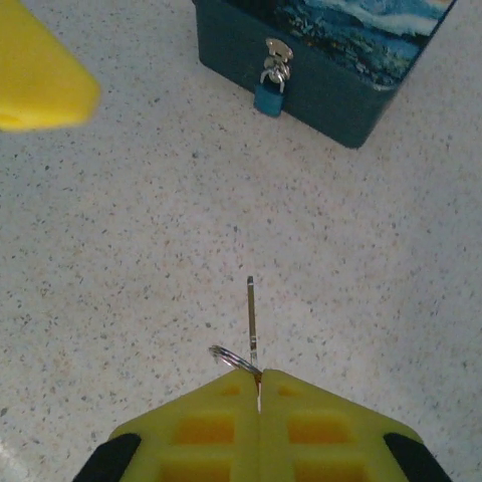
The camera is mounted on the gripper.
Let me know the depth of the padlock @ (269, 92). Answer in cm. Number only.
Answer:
31.4
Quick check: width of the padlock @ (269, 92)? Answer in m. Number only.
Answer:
0.024
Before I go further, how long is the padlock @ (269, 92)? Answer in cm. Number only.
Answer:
3.6
